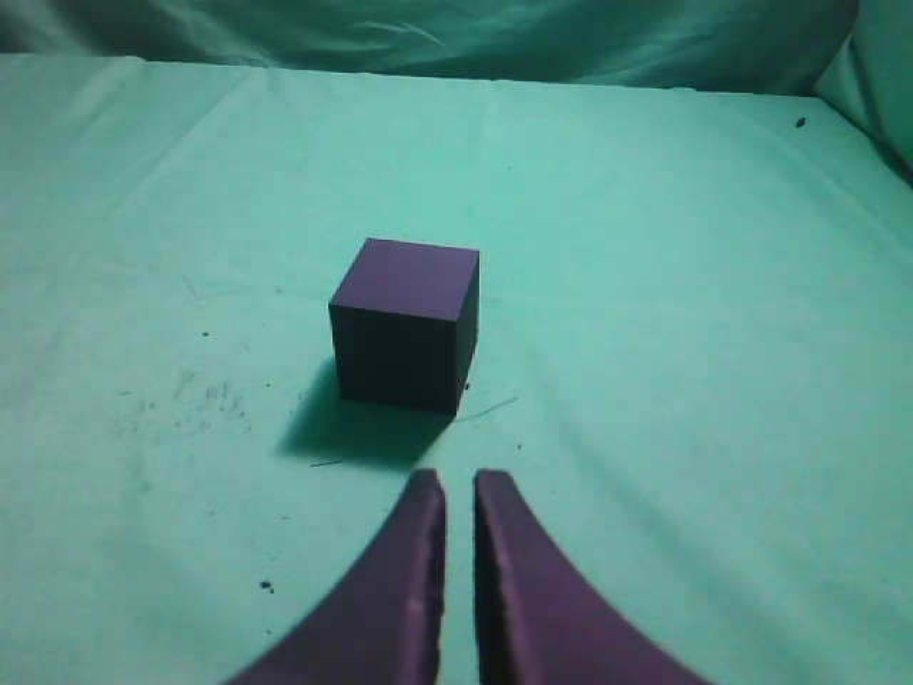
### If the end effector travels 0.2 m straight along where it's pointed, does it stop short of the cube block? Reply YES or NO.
NO

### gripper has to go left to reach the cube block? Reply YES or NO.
YES

